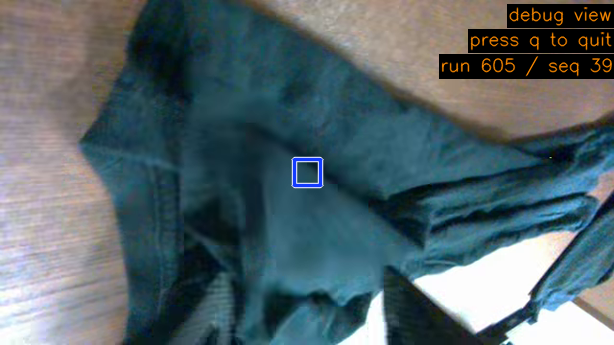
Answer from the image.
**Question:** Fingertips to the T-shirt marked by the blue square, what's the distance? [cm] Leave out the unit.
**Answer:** 6.4

